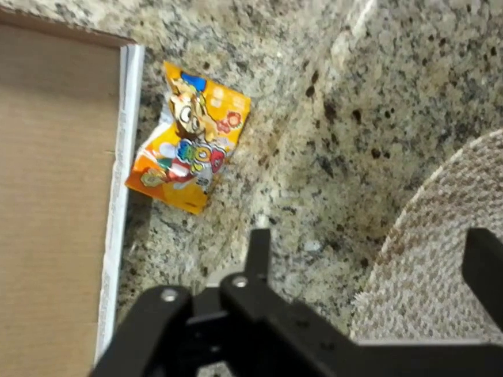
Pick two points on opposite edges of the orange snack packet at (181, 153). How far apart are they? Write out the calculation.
Actual size: about 10.8 cm
Edge pixels: (164, 201), (209, 80)
Size in pixels = sqrt((209 - 164)^2 + (201 - 80)^2) = 129 px
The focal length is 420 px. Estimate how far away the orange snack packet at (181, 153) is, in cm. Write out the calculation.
Depth = focal length * actual size / size in pixels = 420 * 10.8 / 129 = 35.2 cm
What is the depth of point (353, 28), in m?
0.292
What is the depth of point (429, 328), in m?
0.414
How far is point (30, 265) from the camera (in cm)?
33.3
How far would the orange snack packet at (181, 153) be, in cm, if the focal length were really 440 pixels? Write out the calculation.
Depth = focal length * actual size / size in pixels = 440 * 10.8 / 129 = 36.8 cm
